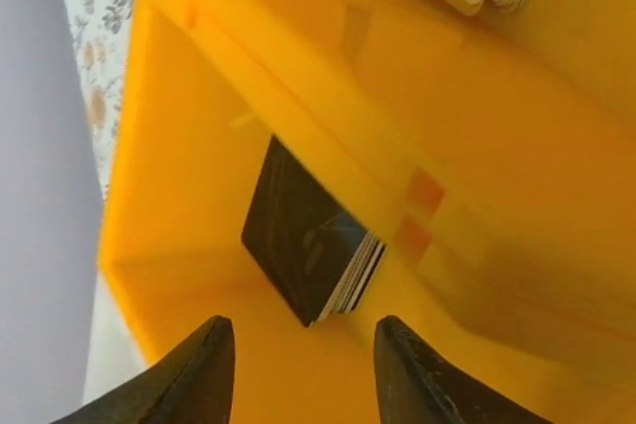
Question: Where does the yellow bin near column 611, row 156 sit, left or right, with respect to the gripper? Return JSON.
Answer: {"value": "right"}

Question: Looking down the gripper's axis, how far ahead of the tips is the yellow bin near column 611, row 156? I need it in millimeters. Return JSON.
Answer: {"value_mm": 12}

